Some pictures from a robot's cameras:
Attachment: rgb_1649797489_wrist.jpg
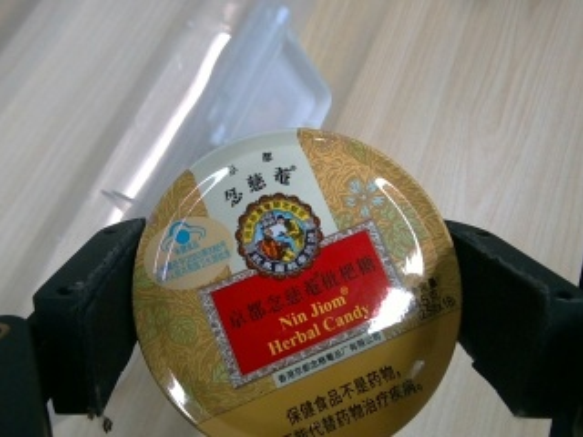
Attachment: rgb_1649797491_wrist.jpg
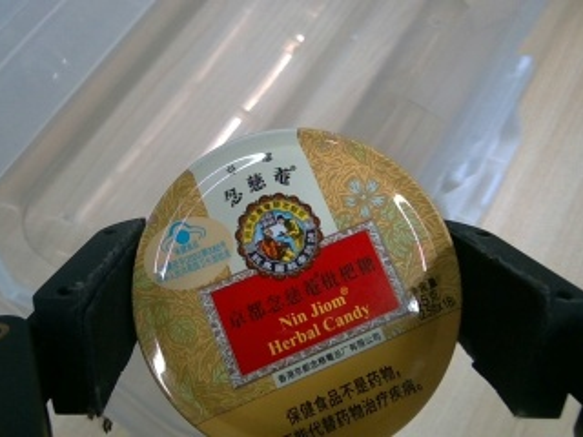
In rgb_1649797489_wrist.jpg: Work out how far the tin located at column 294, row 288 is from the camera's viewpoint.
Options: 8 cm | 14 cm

8 cm

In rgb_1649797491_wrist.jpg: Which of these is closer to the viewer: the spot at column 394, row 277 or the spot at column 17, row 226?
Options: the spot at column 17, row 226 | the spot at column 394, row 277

the spot at column 394, row 277

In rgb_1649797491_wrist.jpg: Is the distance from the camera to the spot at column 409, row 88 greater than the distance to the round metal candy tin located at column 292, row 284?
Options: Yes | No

Yes

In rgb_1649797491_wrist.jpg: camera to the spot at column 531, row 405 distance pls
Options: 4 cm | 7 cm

7 cm

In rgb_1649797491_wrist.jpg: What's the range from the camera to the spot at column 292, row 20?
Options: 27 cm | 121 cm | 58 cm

27 cm

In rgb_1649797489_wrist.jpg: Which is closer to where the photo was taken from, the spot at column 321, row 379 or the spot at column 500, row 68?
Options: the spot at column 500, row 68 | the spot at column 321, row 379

the spot at column 321, row 379

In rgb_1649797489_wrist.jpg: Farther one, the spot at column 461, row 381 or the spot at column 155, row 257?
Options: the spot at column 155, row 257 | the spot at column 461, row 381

the spot at column 461, row 381

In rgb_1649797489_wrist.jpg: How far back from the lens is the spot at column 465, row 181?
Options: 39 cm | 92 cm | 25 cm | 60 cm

25 cm

